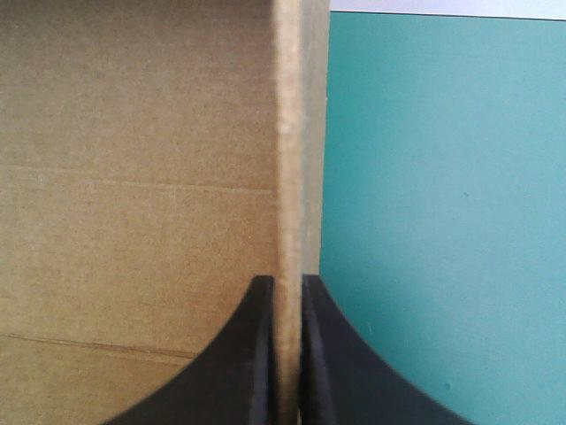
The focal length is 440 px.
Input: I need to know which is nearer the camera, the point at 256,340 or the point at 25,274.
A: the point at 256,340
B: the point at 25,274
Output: A
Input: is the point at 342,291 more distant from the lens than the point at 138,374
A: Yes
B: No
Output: A
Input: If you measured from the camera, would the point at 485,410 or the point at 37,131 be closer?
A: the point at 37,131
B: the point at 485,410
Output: A
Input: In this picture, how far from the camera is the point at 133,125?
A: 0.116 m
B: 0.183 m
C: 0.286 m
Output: B
